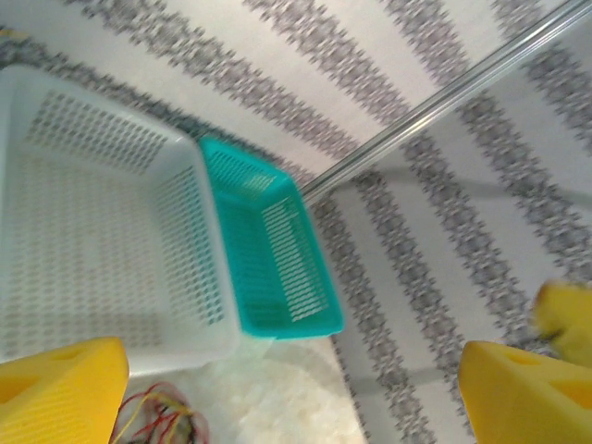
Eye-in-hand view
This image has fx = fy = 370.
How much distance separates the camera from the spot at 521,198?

666 mm

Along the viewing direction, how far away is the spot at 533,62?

684 mm

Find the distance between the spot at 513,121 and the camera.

691 mm

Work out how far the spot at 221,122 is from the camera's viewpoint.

657 mm

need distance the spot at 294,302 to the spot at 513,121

546 mm

